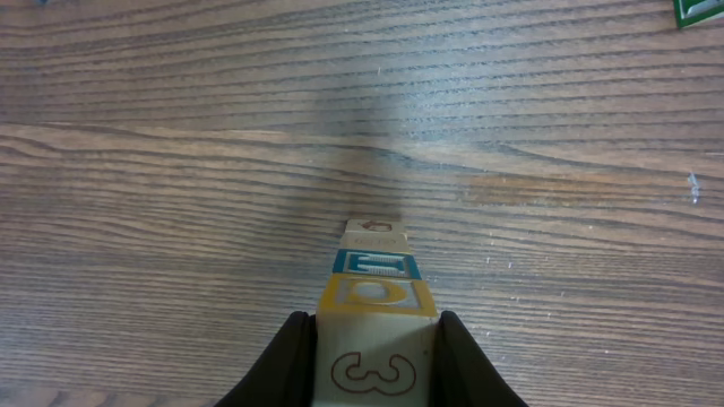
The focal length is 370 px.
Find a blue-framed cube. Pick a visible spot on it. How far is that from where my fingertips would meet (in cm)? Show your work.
Where the fingertips would meet: pixel (359, 334), depth ~ 9.5 cm
Blue-framed cube: pixel (360, 261), depth ~ 13.0 cm
Forward = object depth - fingertip depth = 13.0 - 9.5 = 3.5 cm
Right of the fingertips ~ 0.0 cm
Down from the fingertips ~ -1.3 cm
Total distance = sqrt(forward**2 + right**2 + down**2) = sqrt(3.5**2 + 0.0**2 + (-1.3)**2) = 3.7 cm
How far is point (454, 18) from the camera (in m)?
0.189
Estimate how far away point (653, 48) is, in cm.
18.9
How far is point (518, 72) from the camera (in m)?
0.192
